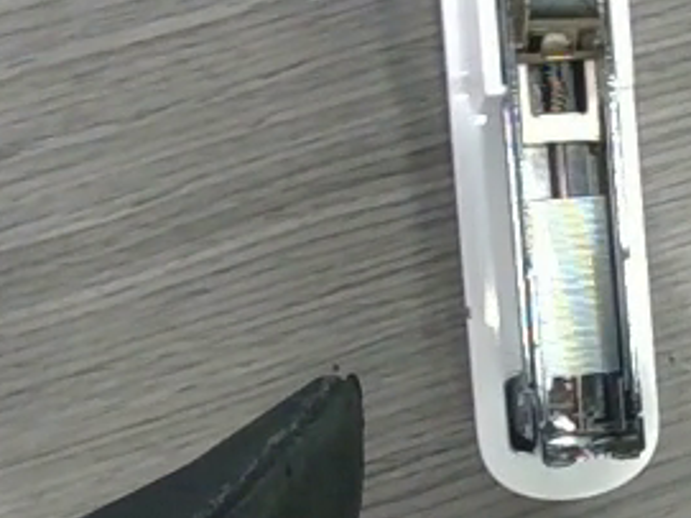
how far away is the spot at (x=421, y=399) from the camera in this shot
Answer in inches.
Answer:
7 in
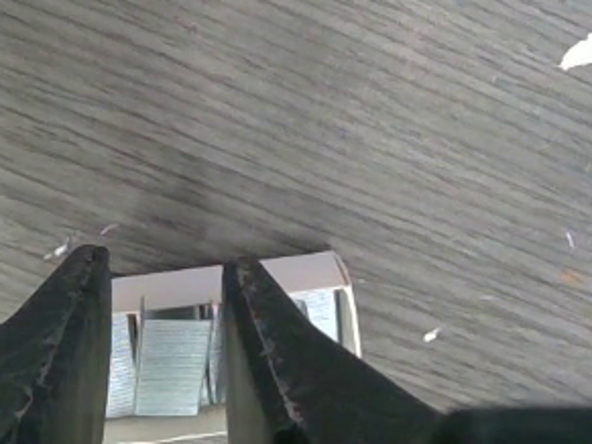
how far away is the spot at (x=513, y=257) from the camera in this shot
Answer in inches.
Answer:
7 in
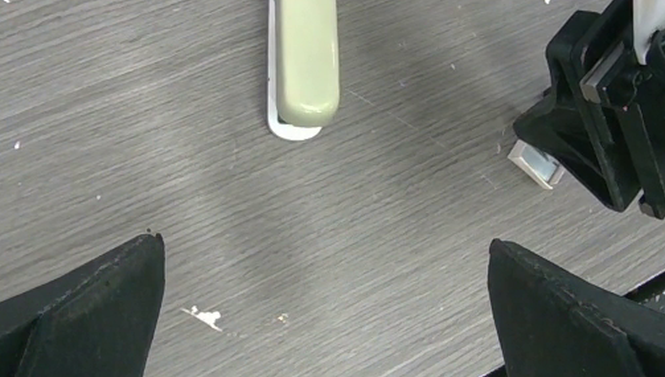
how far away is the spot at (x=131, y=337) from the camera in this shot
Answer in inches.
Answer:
5 in
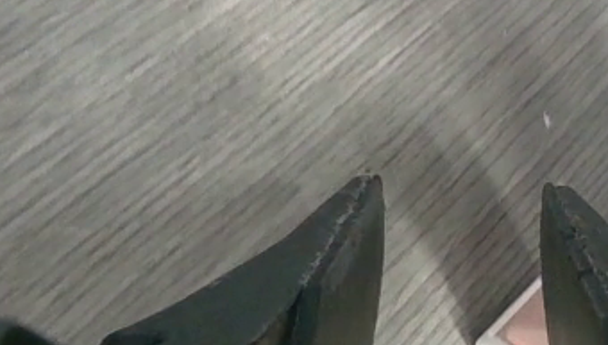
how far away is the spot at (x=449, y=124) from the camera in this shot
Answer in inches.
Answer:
7 in
